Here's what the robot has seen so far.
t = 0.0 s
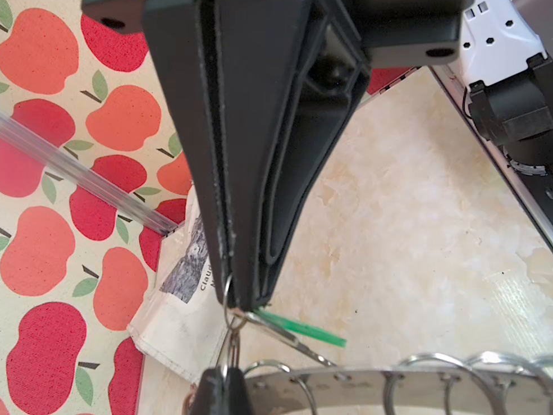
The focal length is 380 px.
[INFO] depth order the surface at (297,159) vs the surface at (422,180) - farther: the surface at (422,180)
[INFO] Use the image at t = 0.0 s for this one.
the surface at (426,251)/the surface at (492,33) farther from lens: the surface at (426,251)
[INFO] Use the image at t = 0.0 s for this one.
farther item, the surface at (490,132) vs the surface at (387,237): the surface at (387,237)
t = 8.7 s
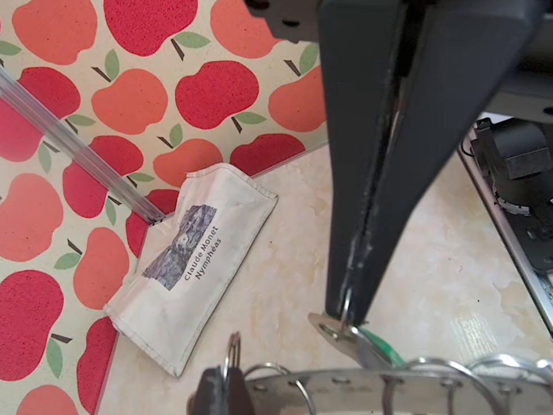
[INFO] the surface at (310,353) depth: 56 cm
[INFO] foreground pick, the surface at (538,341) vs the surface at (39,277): the surface at (538,341)
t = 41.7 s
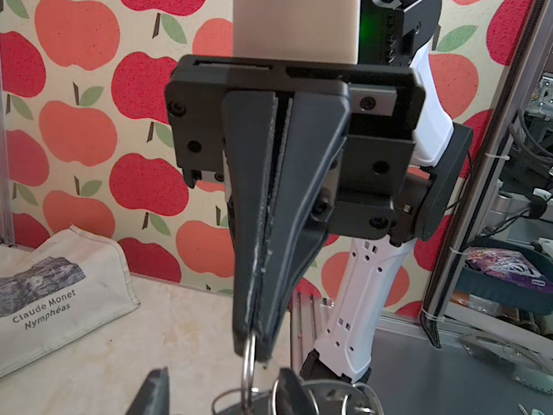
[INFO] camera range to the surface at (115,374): 62 cm
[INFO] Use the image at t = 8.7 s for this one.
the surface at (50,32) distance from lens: 66 cm
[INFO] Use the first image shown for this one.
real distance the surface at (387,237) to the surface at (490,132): 20 cm
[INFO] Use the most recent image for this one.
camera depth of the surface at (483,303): 95 cm
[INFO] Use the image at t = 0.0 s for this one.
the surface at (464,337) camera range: 46 cm
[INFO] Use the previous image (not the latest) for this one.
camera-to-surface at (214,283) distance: 68 cm
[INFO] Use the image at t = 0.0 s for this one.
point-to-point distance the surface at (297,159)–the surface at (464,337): 41 cm
